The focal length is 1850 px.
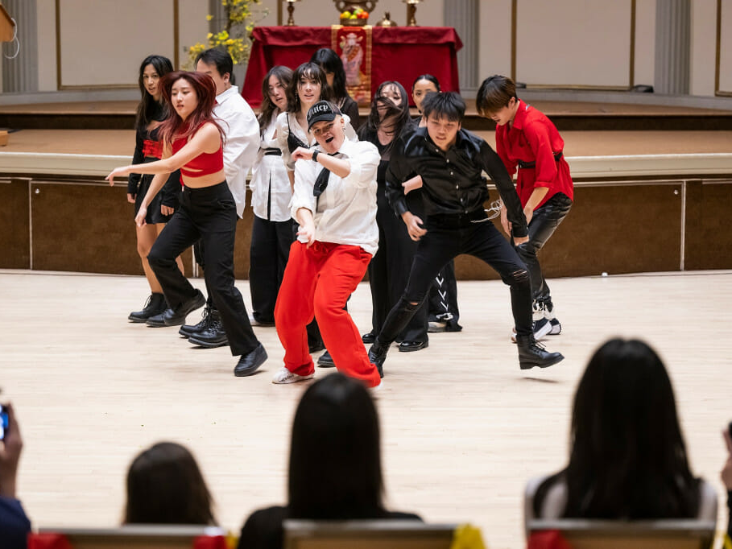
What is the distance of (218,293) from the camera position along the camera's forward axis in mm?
8270

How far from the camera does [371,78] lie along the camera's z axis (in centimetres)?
1685

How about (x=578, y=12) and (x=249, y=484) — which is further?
(x=578, y=12)

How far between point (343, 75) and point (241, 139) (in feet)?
2.09

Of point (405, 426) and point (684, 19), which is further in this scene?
point (684, 19)

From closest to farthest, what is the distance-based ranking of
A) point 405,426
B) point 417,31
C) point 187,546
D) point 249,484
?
point 187,546, point 249,484, point 405,426, point 417,31

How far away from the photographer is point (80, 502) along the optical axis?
5.72 m

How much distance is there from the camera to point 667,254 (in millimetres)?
12531

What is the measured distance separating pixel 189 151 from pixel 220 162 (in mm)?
412

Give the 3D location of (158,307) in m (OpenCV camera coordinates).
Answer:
(-1.14, 0.18, 10.14)

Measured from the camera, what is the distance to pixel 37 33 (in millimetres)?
20105

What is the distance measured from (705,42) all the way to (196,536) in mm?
17457

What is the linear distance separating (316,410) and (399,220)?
19.5 ft

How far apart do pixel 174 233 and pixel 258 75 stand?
27.3 feet

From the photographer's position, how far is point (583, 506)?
128 inches

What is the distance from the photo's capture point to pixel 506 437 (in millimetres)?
6860

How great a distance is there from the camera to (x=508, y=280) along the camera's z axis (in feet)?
26.4

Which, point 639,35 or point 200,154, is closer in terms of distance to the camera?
point 200,154

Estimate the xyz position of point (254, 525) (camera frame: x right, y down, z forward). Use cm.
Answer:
(-20, 44, 324)

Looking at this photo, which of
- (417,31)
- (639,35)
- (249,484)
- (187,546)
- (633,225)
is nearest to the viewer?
(187,546)

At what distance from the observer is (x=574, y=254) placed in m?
12.3

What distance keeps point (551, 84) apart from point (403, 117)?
12553 mm

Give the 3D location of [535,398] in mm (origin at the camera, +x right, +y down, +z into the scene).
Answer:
(710, 517, 7757)
